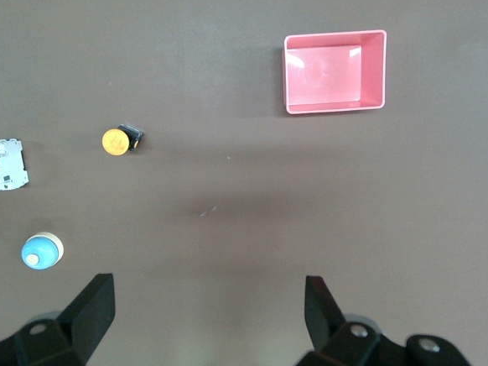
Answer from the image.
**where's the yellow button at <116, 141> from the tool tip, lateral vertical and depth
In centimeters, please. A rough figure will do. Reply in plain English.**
16 cm to the left, 6 cm up and 32 cm forward to get there.

